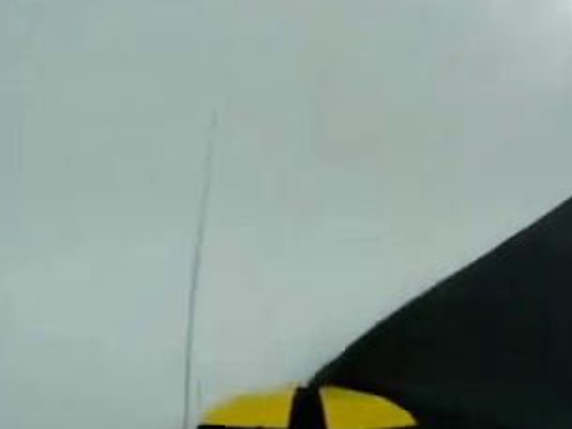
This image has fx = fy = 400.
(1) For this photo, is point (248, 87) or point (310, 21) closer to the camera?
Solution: Point (248, 87)
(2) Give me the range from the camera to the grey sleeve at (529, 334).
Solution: Approximately 13.4 cm
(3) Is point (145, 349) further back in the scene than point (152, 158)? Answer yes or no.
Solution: No
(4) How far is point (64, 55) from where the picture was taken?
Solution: Approximately 22.0 cm
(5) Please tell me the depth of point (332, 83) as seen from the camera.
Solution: Approximately 21.3 cm
